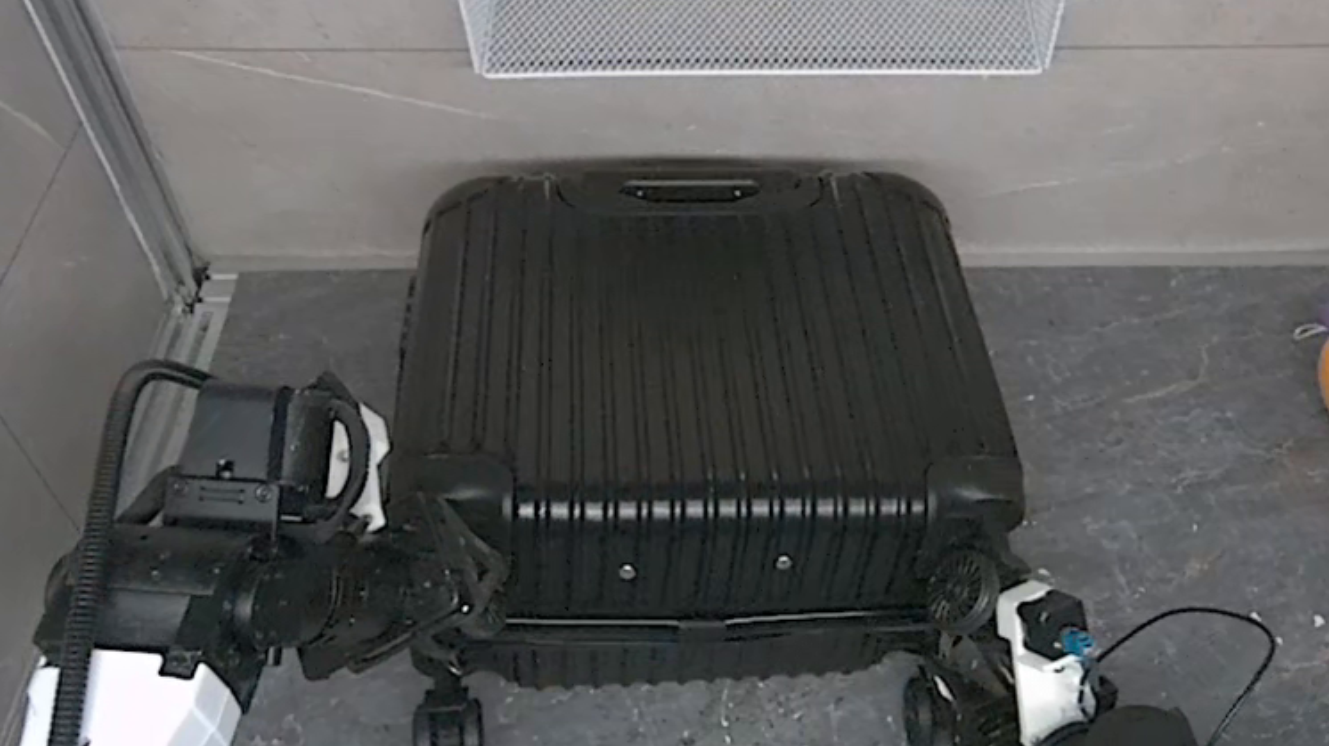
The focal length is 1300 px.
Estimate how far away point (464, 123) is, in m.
1.155
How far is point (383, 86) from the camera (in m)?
1.113
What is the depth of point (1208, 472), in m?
1.089
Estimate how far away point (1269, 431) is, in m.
1.114
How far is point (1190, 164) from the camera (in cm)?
118.0
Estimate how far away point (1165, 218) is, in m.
1.237
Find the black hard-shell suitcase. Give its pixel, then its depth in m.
(692, 453), 0.786 m
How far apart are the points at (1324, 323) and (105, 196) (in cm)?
107.2
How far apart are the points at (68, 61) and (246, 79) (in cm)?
13.5
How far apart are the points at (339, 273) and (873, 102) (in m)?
0.524
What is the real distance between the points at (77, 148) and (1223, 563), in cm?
100.3
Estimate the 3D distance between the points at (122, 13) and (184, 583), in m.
0.747
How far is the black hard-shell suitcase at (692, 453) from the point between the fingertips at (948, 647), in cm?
23.3
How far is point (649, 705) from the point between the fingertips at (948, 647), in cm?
22.8
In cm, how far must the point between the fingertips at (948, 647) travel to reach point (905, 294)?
24.2
